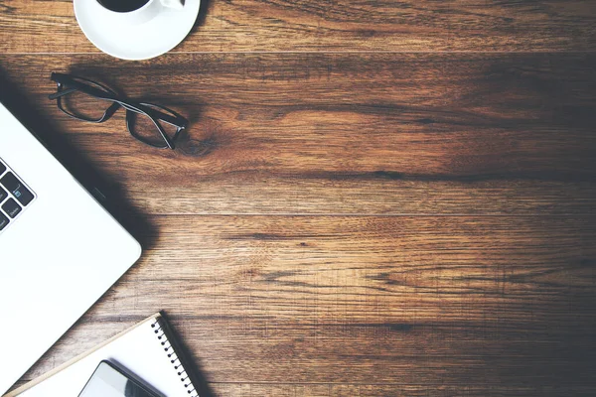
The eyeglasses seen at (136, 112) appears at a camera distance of 727 mm.
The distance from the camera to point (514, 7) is 730 mm.
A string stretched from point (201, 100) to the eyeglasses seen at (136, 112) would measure 65 mm.
